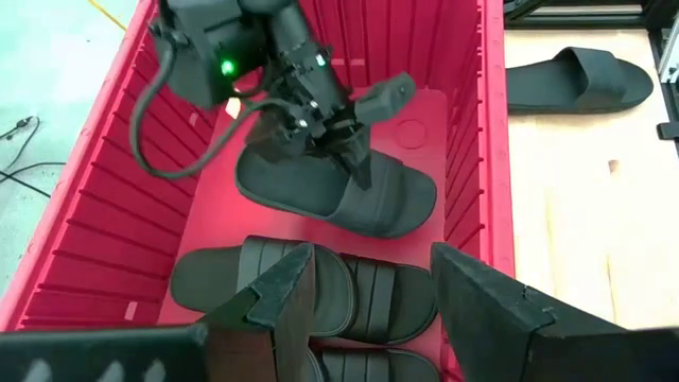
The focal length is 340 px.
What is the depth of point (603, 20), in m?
0.56
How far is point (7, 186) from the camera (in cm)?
162.5
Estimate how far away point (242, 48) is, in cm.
25.6
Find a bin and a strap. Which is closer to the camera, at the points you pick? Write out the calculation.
Bin: at (125, 219), depth ≈ 40.6 cm
Strap: at (605, 88), depth ≈ 48.6 cm
Depths: 40.6 < 48.6
Closer: bin
